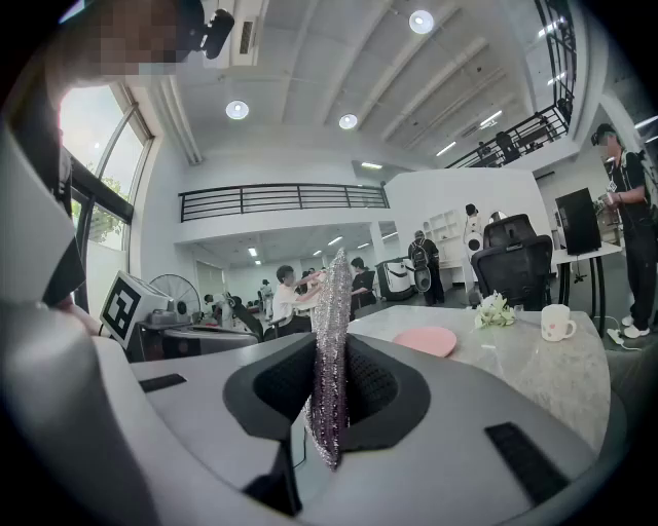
| lens-to-surface at (x=371, y=280) distance | 2.93 m. |
| lens-to-scrubber seen at (x=331, y=328) distance | 0.10 m. |
| lens-to-surface at (x=187, y=249) distance | 3.56 m. |
| lens-to-surface at (x=267, y=254) distance | 5.17 m. |
| lens-to-surface at (x=318, y=354) distance | 0.09 m. |
| lens-to-surface at (x=289, y=238) distance | 4.58 m. |
